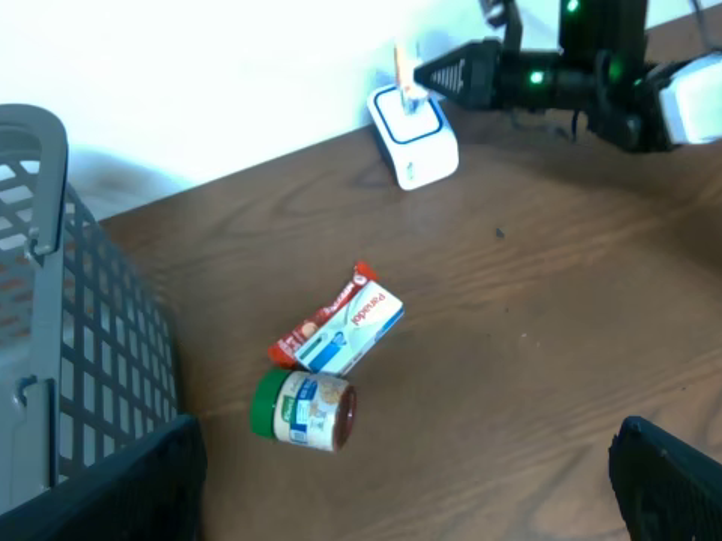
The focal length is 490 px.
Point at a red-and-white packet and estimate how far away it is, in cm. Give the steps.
Position in the image: (282, 352)
Opposite edges: (275, 363), (370, 268)
Apparent size = sqrt((370 - 275)^2 + (363 - 268)^2) = 134 px
Physical size: about 15.5 cm
Depth = focal length * physical size / apparent size = 490 * 15.5 / 134 = 56.7 cm
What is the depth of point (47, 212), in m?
0.319
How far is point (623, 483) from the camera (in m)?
0.091
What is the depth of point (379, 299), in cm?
55.1
